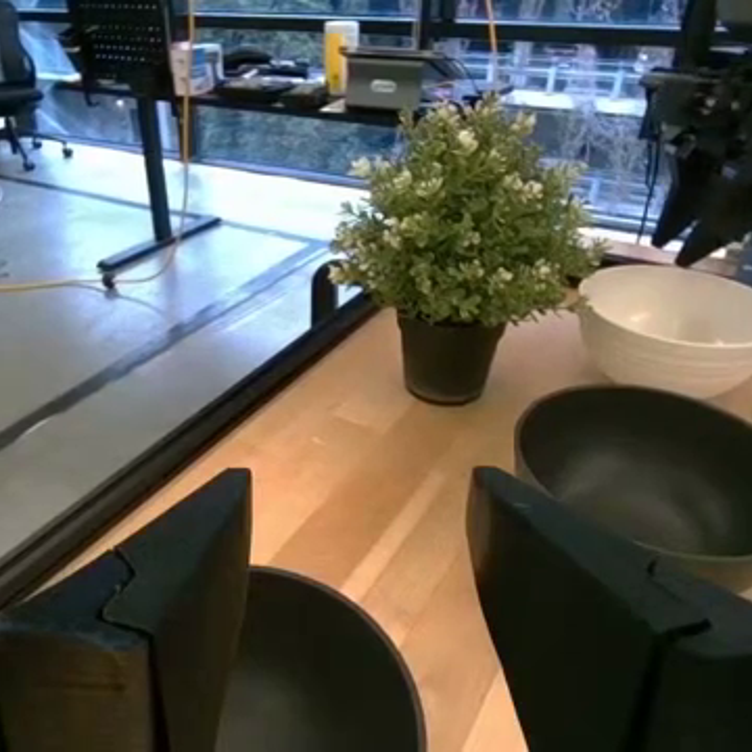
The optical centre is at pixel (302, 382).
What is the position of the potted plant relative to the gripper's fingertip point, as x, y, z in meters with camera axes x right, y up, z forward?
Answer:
0.092, 0.106, 0.329
